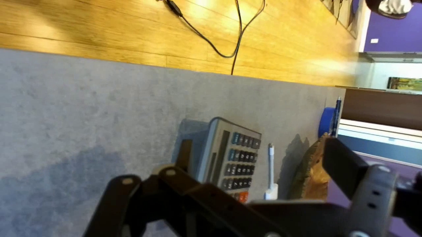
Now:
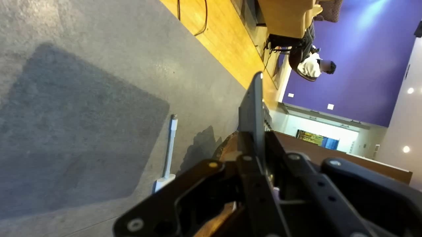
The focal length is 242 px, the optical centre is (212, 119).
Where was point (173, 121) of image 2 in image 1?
[271, 148]
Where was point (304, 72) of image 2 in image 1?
[389, 11]
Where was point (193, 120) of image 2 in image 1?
[283, 138]
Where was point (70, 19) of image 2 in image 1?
hidden
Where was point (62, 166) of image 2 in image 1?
hidden
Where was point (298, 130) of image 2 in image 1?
[389, 78]
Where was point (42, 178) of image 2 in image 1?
hidden
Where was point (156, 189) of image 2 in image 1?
[266, 199]
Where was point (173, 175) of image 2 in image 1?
[276, 184]
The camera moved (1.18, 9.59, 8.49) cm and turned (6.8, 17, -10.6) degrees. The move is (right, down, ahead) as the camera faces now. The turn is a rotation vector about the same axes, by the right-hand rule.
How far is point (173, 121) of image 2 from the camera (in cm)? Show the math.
In image 1: (271, 148)
Lens distortion: small
Without the rotation = (271, 148) rotated by (-6.8, -17, 10.6) degrees = (190, 180)
Parallax in y = 180 - 121 = 59 px
Pixels from centre = 180 - 119 = 61 px
Depth = (focal length × move down - pixels from centre × move ahead) / parallax = (242 × 9.59 - 61 × 8.49) / 59 = (2320.78 - 517.89) / 59 = 1802.89 / 59 = 30.6 cm
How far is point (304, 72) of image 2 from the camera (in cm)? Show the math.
In image 1: (389, 11)
Lens distortion: small
Without the rotation = (389, 11) rotated by (-6.8, -17, 10.6) degrees = (303, 79)
Parallax in y = 79 - 72 = 7 px, too small to triangulate
Depth ≈ 450.6 cm
